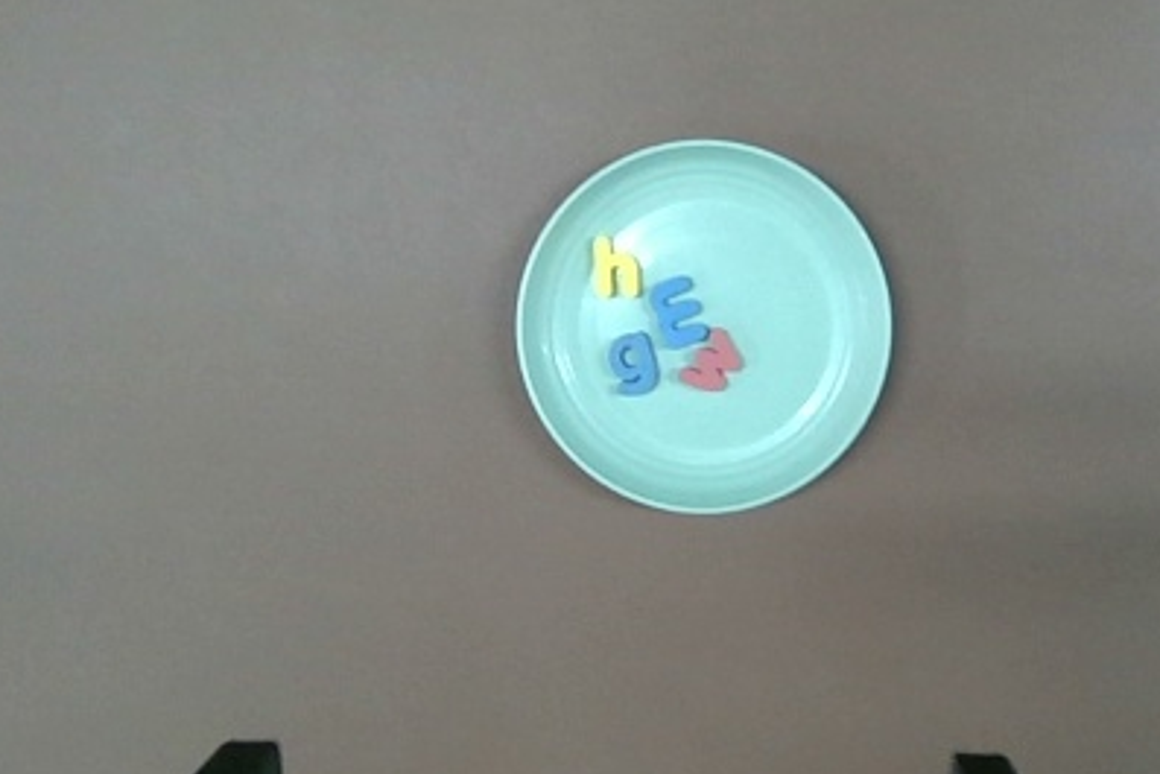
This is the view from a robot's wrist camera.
<question>What's the distance to the green plate from the camera position (inches)? Roughly is fine.</question>
<answer>24 inches.</answer>
<question>20 inches wide hole, the green plate pass or not</question>
<answer>Yes.</answer>
